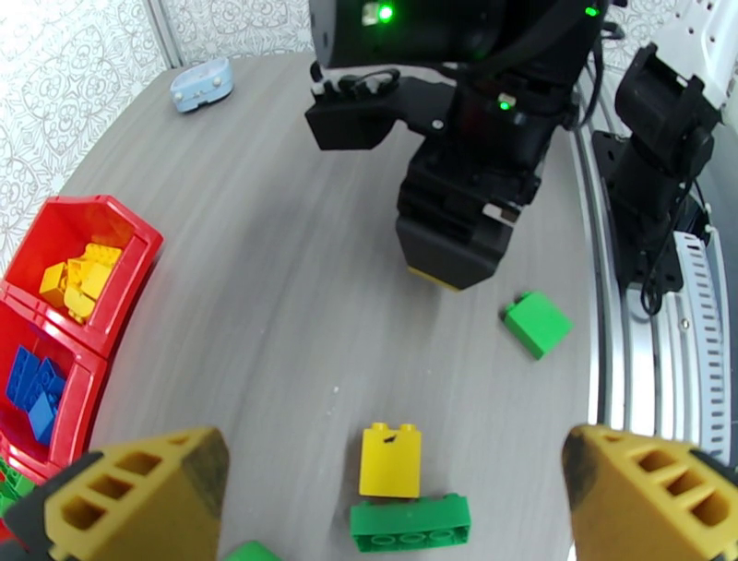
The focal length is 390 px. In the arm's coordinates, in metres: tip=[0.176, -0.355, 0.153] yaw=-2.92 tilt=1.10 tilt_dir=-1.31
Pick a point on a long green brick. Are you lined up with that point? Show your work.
Long green brick: pixel (410, 524)
Where the gripper would land, going straight down: (406, 482)
Gap right in the image ~ 0.002 m
Gap up in the image ~ -0.025 m
Image right, in the arm's axes = (cos(yaw), sin(yaw)) = (cos(-2.92), sin(-2.92)) = (-0.976, -0.220)
Image up, in the arm's axes = (-sin(yaw), cos(yaw)) = (0.220, -0.976)
Move = gap right * image right + gap up * image up = 0.002 * (-0.976, -0.220) + (-0.025) * (0.220, -0.976) = (-0.007, 0.024) m
Goal = tip + move = (0.176, -0.355) + (-0.007, 0.024) = (0.169, -0.331) m
Length of the move = sqrt((-0.007)**2 + 0.024**2) = 0.025 m
Lined up (within 0.02 m)? 0.025 >= 0.02, so no
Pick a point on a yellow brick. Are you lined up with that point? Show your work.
Yellow brick: pixel (389, 459)
Where the gripper would land, going straight down: (406, 482)
Gap right in the image ~ -0.008 m
Gap up in the image ~ 0.013 m
Image right, in the arm's axes = (cos(yaw), sin(yaw)) = (cos(-2.92), sin(-2.92)) = (-0.976, -0.220)
Image up, in the arm's axes = (-sin(yaw), cos(yaw)) = (0.220, -0.976)
Move = gap right * image right + gap up * image up = -0.008 * (-0.976, -0.220) + 0.013 * (0.220, -0.976) = (0.011, -0.011) m
Goal = tip + move = (0.176, -0.355) + (0.011, -0.011) = (0.187, -0.366) m
Length of the move = sqrt(0.011**2 + (-0.011)**2) = 0.016 m
Lined up (within 0.02 m)? 0.016 < 0.02, so yes
